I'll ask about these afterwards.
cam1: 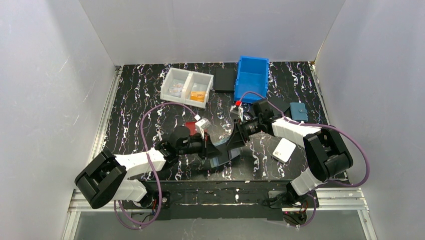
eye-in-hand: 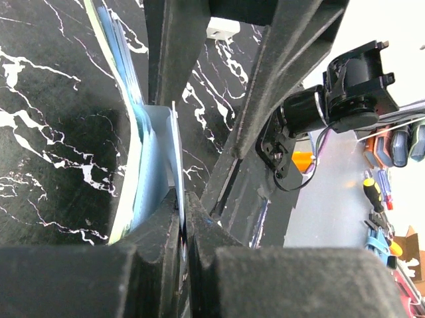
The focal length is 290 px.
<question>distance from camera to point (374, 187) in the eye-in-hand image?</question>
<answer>0.650 meters</answer>
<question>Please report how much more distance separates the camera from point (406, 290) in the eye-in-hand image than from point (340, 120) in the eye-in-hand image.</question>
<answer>0.342 meters</answer>
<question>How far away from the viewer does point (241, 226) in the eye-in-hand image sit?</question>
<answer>0.337 meters</answer>
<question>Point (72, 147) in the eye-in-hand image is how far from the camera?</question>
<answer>0.204 meters</answer>
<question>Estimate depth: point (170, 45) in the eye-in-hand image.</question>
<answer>0.125 meters</answer>
